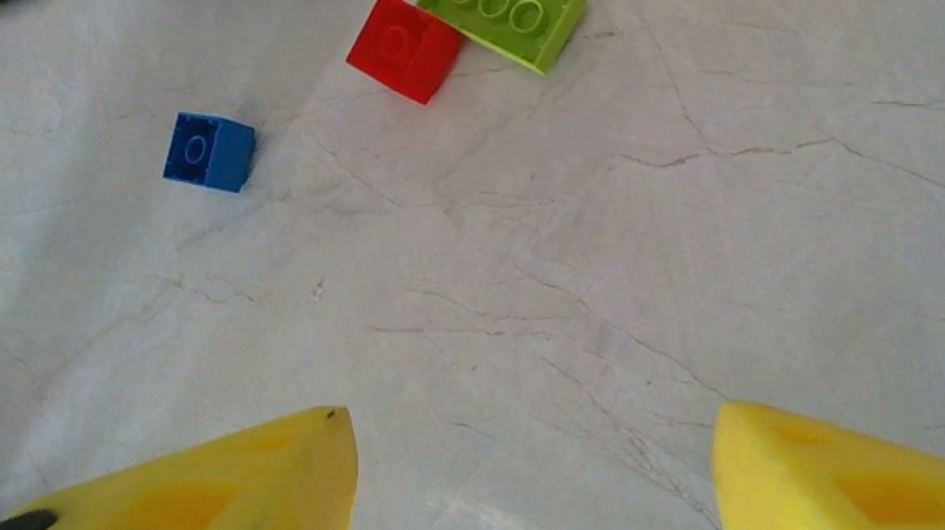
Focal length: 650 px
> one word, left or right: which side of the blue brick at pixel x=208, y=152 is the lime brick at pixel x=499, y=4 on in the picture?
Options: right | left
right
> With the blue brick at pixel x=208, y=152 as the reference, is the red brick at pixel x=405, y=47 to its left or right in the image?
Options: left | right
right
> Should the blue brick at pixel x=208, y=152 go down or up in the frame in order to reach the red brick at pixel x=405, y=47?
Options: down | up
up
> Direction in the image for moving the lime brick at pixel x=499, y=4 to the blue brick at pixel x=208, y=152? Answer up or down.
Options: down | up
down
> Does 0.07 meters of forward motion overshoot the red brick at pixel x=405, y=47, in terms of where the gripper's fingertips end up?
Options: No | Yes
No
